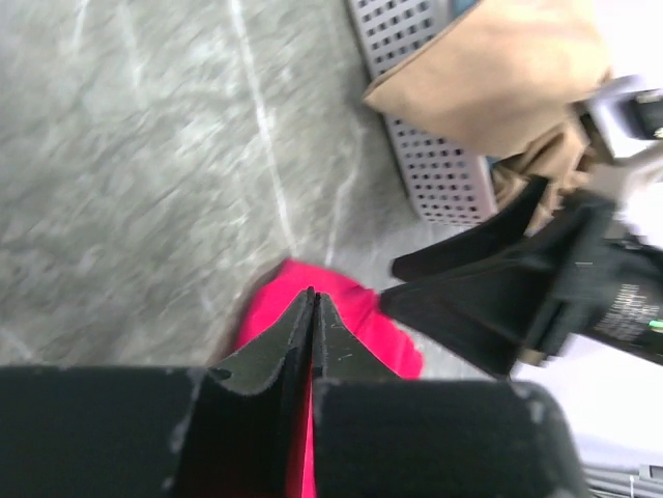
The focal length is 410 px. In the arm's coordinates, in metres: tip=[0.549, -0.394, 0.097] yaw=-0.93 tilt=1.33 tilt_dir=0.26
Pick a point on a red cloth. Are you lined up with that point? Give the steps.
Red cloth: pixel (355, 301)
Going straight down, the gripper lands at: (187, 308)
Error right in the image: about 0.122 m
Error up in the image: about 0.015 m
Image right, in the arm's axes = (cos(yaw), sin(yaw)) = (cos(-0.93), sin(-0.93)) = (0.598, -0.802)
Image up, in the arm's axes = (-sin(yaw), cos(yaw)) = (0.802, 0.598)
Move = error right * image right + error up * image up = 0.122 * (0.598, -0.802) + 0.015 * (0.802, 0.598) = (0.085, -0.089) m
New position = tip + move = (0.549, -0.394) + (0.085, -0.089) = (0.634, -0.483) m
Length of the move = sqrt(0.085^2 + (-0.089)^2) = 0.123 m
Lined up (within 0.02 m)? 0.123 >= 0.02, so no
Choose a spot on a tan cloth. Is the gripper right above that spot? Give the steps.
Tan cloth: pixel (491, 85)
Going straight down, the gripper lands at: (187, 308)
Error right in the image: about 0.143 m
Error up in the image: about 0.160 m
Image right, in the arm's axes = (cos(yaw), sin(yaw)) = (cos(-0.93), sin(-0.93)) = (0.598, -0.802)
Image up, in the arm's axes = (-sin(yaw), cos(yaw)) = (0.802, 0.598)
Move = error right * image right + error up * image up = 0.143 * (0.598, -0.802) + 0.160 * (0.802, 0.598) = (0.214, -0.019) m
New position = tip + move = (0.549, -0.394) + (0.214, -0.019) = (0.763, -0.413) m
Length of the move = sqrt(0.214^2 + (-0.019)^2) = 0.215 m
Lined up (within 0.02 m)? 0.215 >= 0.02, so no
